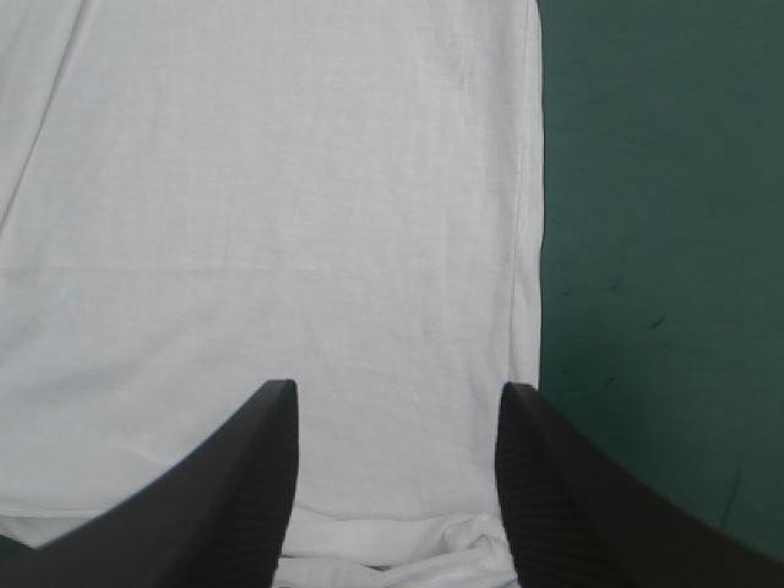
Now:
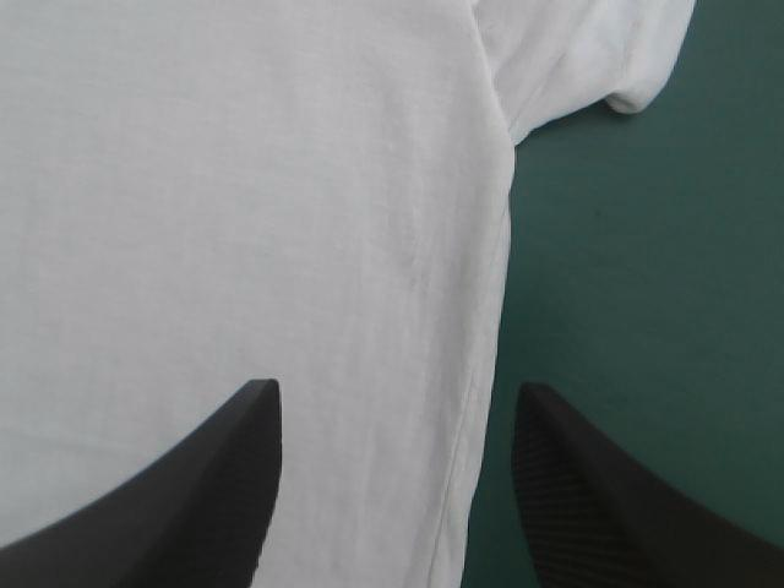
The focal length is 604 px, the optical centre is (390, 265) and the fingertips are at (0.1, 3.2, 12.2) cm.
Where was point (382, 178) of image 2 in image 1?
[425, 4]
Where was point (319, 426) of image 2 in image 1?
[398, 217]
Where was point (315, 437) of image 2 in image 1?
[396, 227]
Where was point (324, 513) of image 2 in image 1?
[411, 290]
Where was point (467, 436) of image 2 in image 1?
[526, 192]
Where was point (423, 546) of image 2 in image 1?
[501, 300]
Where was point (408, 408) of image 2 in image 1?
[472, 187]
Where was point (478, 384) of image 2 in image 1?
[529, 143]
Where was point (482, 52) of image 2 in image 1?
out of view
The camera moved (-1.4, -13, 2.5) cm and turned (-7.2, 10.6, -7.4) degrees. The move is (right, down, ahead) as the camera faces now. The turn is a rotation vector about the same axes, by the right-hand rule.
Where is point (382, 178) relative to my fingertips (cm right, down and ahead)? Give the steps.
In image 1: (425, 4)
Lens distortion: small
Corrected for the turn = (425, 4) rotated by (7.2, -10.6, 7.4) degrees = (352, -92)
Parallax in y = -92 − 178 = -270 px
Pixels from centre = -92 − 265 = -357 px
Depth = (focal length × move down − pixels from centre × move ahead) ÷ parallax = (604 × (-13) − (-357) × 2.5) ÷ (-270) = (-7852 − (-892.5)) ÷ (-270) = -6959.5 ÷ (-270) = 25.8 cm
Right of the camera = (x − centre x) × depth ÷ focal length = (382 − 390) × 25.8 ÷ 604 = -0.3 cm
Down from the camera = (y − centre y) × depth ÷ focal length = (178 − 265) × 25.8 ÷ 604 = -3.7 cm
From the fingertips = (right, down, depth) − fingertips = (-0.3, -3.7, 25.8) − (0.1, 3.2, 12.2) = (-0.4, -6.9, 13.6) cm
Between the fingers? no
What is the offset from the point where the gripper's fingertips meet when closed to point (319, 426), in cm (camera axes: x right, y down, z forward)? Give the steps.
In image 1: (398, 217)
Lens distortion: small
Corrected for the turn = (398, 217) rotated by (7.2, -10.6, 7.4) degrees = (296, 132)
Parallax in y = 132 − 426 = -294 px
Pixels from centre = 132 − 265 = -133 px
Depth = (focal length × move down − pixels from centre × move ahead) ÷ parallax = (604 × (-13) − (-133) × 2.5) ÷ (-294) = (-7852 − (-332.5)) ÷ (-294) = -7519.5 ÷ (-294) = 25.6 cm
Right of the camera = (x − centre x) × depth ÷ focal length = (319 − 390) × 25.6 ÷ 604 = -3.0 cm
Down from the camera = (y − centre y) × depth ÷ focal length = (426 − 265) × 25.6 ÷ 604 = 6.8 cm
From the fingertips = (right, down, depth) − fingertips = (-3.0, 6.8, 25.6) − (0.1, 3.2, 12.2) = (-3.1, 3.6, 13.4) cm
Between the fingers? no
